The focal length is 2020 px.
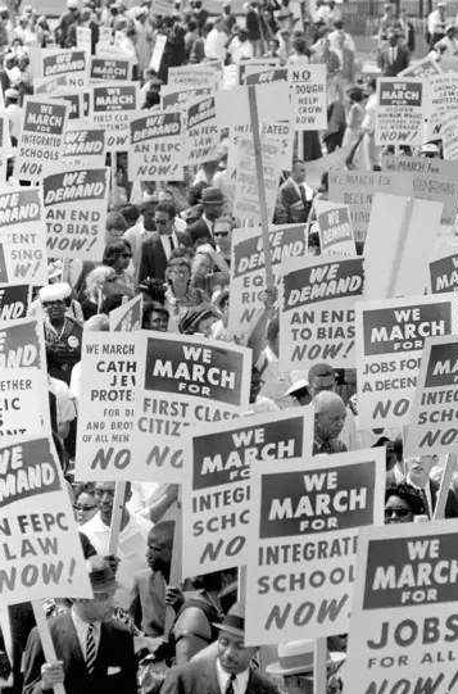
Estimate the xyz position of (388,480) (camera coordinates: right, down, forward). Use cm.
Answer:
(86, 72, 1083)

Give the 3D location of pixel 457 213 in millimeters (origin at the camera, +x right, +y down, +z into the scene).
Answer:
(1949, -1139, 17212)

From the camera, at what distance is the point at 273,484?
775cm

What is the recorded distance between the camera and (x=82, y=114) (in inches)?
824

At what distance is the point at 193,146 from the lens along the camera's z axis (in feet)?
65.6

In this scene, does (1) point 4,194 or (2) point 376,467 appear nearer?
(2) point 376,467

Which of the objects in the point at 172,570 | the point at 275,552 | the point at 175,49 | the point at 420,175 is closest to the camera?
the point at 275,552

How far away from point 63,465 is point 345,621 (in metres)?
4.25

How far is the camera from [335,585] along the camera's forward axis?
787 cm

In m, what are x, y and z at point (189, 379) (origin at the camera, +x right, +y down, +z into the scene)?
(-0.20, 0.16, 10.25)

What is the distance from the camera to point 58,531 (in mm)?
8344

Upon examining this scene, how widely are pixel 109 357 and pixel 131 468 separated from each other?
2.03 ft

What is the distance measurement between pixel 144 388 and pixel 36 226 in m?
4.14

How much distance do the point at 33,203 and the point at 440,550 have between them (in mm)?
7693

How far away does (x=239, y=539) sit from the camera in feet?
29.2

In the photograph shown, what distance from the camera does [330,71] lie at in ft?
104

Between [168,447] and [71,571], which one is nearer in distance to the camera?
[71,571]

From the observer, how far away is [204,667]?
7.79m

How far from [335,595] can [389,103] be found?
1385 centimetres

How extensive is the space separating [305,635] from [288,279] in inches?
201

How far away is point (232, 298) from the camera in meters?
13.9

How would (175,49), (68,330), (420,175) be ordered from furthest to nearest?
(175,49) → (420,175) → (68,330)

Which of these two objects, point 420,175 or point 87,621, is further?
point 420,175
